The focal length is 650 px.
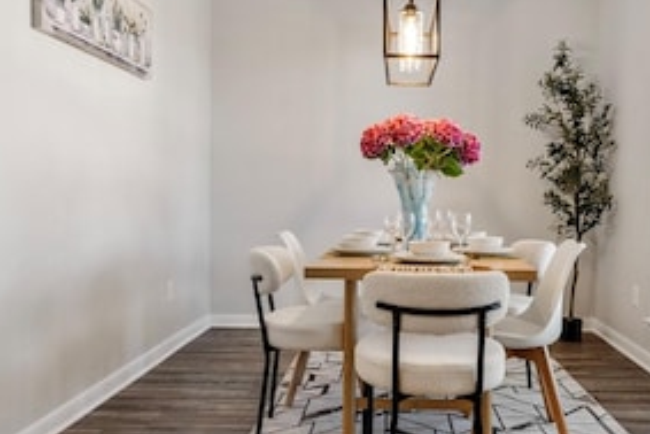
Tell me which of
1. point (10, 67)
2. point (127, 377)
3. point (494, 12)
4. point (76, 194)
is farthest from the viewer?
point (494, 12)

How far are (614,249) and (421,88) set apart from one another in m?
1.90

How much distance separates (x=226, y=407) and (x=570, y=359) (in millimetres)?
2183

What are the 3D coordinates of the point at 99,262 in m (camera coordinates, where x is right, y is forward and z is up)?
(-1.11, 3.46, -0.22)

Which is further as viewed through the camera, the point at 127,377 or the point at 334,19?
the point at 334,19

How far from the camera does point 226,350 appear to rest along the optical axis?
449cm

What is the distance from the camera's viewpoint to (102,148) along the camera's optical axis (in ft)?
11.3

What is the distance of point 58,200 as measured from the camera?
302cm

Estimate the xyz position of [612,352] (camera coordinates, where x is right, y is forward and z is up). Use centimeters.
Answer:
(195, 424, -91)

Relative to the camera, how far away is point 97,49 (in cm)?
329

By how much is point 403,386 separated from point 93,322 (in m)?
1.83

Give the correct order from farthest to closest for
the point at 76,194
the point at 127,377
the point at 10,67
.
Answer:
the point at 127,377
the point at 76,194
the point at 10,67

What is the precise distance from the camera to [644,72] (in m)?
4.01

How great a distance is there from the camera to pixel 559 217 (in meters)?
4.88

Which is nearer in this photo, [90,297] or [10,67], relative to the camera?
[10,67]

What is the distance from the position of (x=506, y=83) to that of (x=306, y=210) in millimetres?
1867

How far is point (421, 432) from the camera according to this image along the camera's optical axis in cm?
289

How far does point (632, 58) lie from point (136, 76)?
3218 mm

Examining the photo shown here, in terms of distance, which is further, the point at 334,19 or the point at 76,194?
the point at 334,19

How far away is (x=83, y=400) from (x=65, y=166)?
112 cm

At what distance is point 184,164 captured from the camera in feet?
15.6

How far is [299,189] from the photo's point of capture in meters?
5.20

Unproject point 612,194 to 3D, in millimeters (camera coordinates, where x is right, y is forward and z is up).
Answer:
(2117, 4560, 172)
